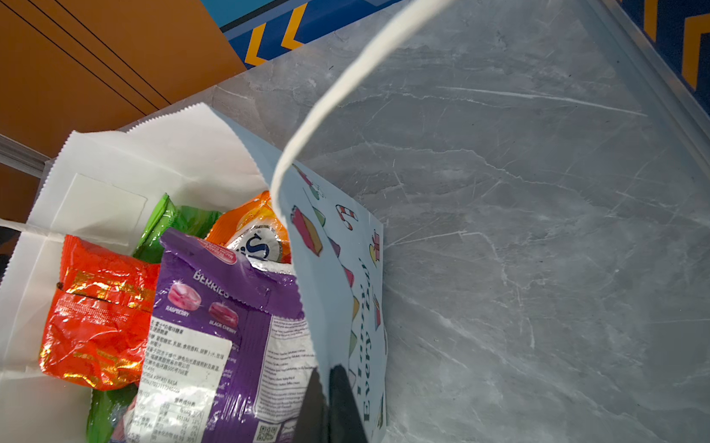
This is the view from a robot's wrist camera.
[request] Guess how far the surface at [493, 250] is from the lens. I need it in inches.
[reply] ~13.6in
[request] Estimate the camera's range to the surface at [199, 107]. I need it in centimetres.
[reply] ~12.5cm
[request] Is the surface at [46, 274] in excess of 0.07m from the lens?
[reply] yes
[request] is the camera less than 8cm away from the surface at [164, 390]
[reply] no
